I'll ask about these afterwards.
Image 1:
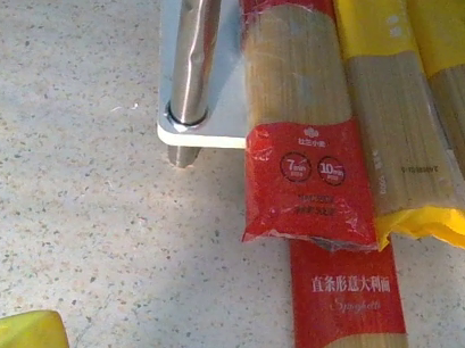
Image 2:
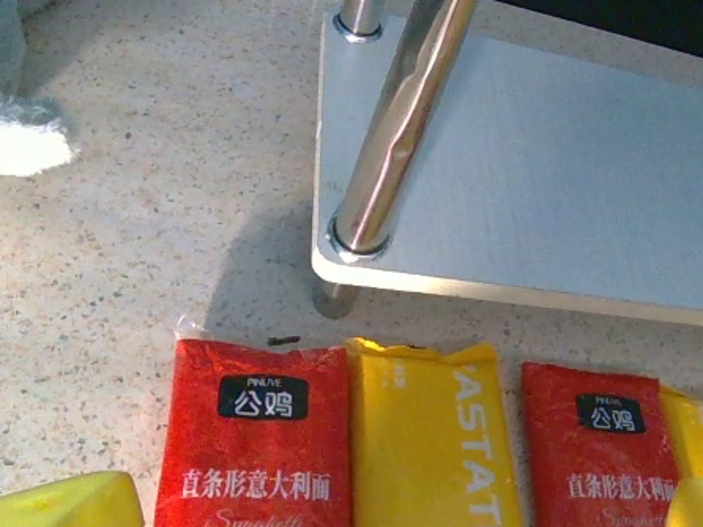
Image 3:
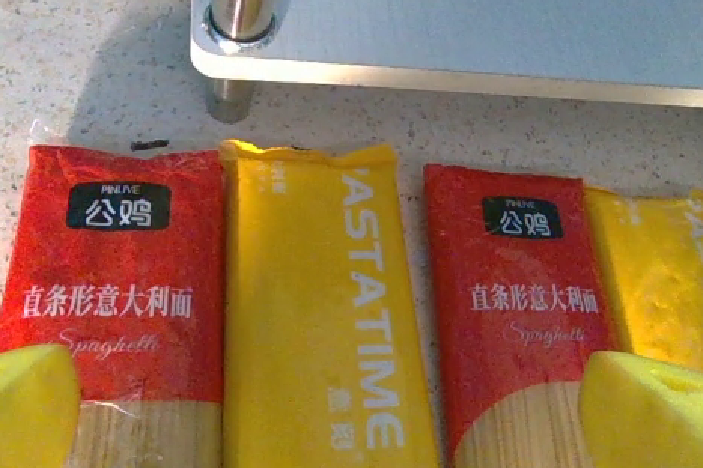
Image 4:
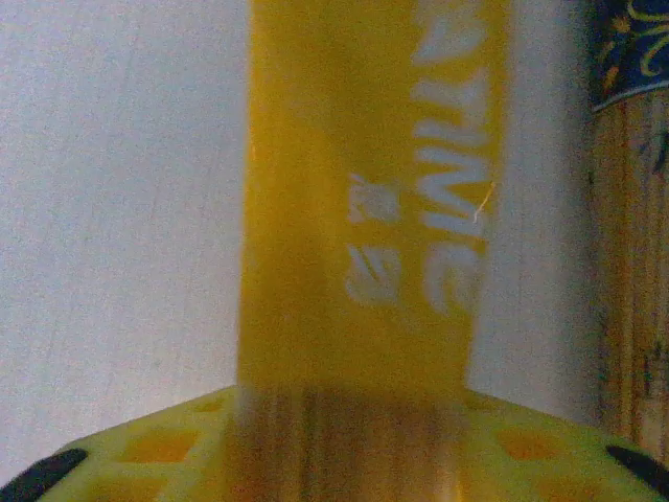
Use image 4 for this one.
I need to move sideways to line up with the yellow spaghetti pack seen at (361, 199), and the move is 7 mm right.
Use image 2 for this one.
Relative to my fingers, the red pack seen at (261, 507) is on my left.
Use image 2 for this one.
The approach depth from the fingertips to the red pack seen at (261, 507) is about 114 mm.
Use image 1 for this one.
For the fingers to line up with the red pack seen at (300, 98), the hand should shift 14 mm right.
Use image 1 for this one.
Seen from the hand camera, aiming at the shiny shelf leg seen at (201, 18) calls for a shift up.
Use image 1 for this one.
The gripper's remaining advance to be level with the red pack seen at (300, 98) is 229 mm.
